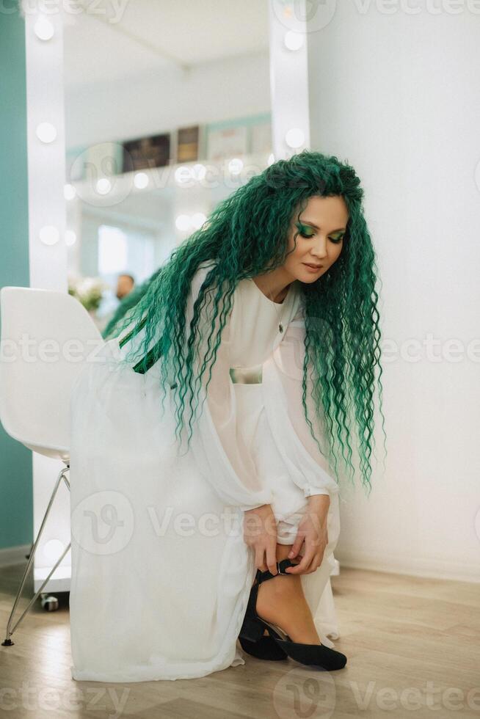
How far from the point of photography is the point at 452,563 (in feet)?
7.55

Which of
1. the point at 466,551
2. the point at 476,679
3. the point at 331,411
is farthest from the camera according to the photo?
the point at 466,551

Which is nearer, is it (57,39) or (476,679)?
(476,679)

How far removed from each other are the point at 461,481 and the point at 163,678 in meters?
1.21

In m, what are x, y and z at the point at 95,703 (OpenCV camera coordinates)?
(-0.26, 0.62, 1.35)

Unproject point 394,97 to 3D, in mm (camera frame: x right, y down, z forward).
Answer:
(503, -852, 2463)

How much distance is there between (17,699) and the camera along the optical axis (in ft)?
4.54

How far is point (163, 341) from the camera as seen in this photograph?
5.10ft

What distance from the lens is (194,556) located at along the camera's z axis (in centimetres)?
153

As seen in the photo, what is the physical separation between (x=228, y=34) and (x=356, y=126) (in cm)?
61

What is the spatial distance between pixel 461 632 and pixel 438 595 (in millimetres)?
345

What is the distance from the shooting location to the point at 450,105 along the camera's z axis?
7.66ft

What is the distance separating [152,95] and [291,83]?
0.66 meters

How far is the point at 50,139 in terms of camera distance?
2.32m

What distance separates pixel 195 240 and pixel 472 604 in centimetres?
123

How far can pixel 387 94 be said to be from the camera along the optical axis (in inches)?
97.6

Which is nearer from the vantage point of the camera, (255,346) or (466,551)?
(255,346)

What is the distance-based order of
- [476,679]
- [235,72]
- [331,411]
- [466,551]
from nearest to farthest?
[476,679], [331,411], [466,551], [235,72]

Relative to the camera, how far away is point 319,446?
1.65m

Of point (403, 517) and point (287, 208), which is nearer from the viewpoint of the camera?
point (287, 208)

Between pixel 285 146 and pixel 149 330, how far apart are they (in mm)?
1178

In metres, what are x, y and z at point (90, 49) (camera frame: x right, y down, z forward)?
(-0.54, -1.13, 2.75)

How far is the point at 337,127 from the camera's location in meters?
2.60
